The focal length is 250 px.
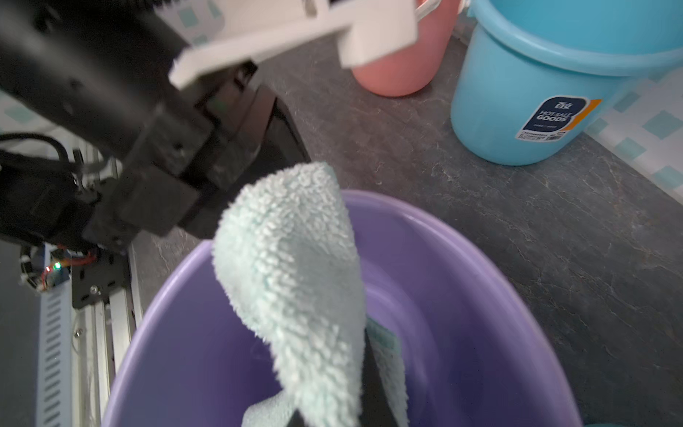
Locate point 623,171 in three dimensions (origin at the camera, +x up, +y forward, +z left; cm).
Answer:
(6.0, 38.6, -43.8)

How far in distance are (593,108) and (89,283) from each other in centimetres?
66.8

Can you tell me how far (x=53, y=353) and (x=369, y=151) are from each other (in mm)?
514

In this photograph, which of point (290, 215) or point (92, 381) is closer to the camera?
point (290, 215)

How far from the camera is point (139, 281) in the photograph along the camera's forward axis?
353 mm

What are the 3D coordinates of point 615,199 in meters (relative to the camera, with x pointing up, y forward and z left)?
(0.019, 0.366, -0.404)

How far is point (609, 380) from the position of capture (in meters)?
0.27

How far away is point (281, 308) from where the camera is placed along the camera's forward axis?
6.1 cm

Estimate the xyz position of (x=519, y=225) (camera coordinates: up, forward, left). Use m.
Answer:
(-0.016, 0.356, -0.255)

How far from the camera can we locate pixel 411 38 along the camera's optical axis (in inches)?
3.67

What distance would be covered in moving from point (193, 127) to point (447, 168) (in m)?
0.40

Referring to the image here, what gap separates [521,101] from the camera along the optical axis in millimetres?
286

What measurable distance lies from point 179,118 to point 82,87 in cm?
3.9

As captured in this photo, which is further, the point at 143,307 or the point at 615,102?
the point at 143,307

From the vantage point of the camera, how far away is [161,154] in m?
0.08

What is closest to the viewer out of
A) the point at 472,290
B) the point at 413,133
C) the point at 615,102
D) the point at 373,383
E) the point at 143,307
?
the point at 373,383

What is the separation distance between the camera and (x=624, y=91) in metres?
0.25

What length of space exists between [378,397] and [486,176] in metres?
0.41

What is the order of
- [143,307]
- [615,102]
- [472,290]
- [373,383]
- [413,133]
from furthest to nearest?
[413,133] → [143,307] → [615,102] → [472,290] → [373,383]

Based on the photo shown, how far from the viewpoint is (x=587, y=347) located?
0.946ft

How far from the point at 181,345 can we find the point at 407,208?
14.3 cm

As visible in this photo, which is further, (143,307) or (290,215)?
(143,307)

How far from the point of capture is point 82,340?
320 mm
